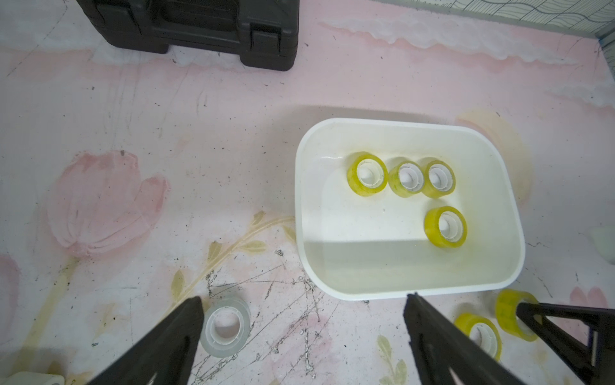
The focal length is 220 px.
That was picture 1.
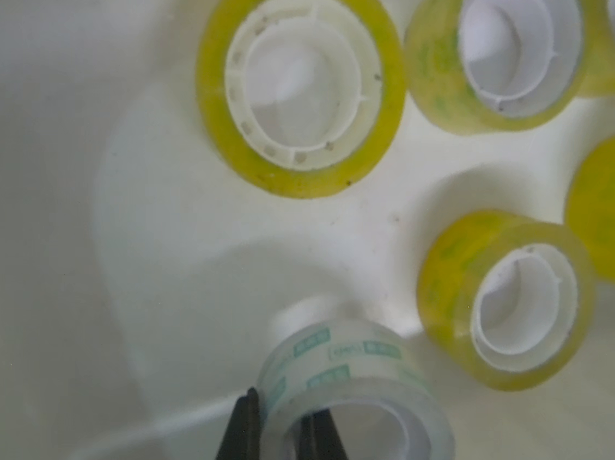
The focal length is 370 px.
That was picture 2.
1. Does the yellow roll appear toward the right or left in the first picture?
Right
